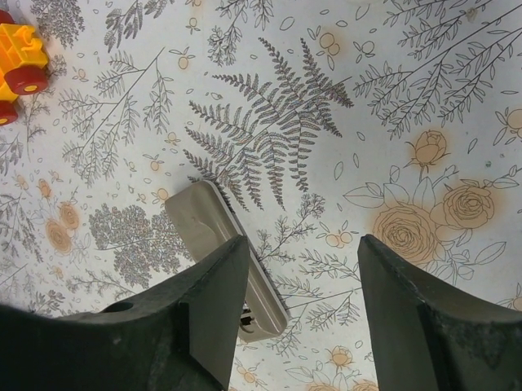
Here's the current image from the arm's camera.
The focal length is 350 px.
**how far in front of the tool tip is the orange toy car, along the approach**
18.4 cm

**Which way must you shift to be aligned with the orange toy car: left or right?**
Left

